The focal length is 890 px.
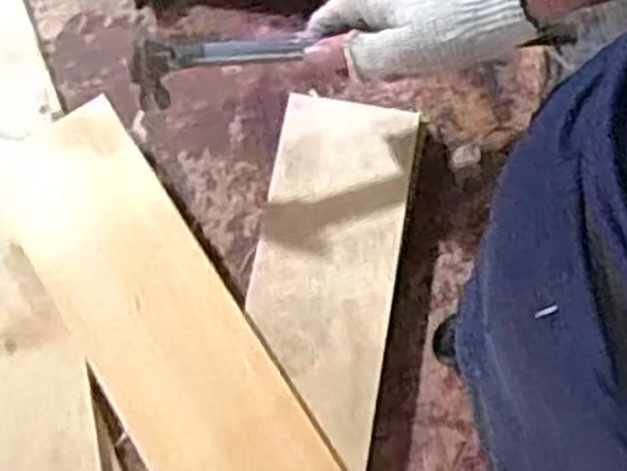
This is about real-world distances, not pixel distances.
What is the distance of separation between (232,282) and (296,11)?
8.50 inches

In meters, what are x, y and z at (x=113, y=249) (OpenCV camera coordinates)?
(-0.131, 0.007, 0.601)

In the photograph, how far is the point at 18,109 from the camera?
644 mm

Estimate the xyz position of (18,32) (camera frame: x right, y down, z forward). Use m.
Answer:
(-0.228, -0.159, 0.687)

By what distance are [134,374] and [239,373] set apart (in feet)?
0.216

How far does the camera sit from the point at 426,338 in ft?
2.046

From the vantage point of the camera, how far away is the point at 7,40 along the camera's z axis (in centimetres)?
68.2

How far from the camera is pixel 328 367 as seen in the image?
59.4 cm

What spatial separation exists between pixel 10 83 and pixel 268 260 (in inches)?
9.34

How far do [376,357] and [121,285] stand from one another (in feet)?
0.571

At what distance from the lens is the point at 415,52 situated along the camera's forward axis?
1.711ft

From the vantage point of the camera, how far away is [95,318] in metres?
0.597

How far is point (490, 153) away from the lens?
65.6cm

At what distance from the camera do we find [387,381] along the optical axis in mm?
614

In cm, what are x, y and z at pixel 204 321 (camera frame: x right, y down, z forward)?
(-6.9, 5.2, 58.7)

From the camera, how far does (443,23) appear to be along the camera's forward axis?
514 millimetres
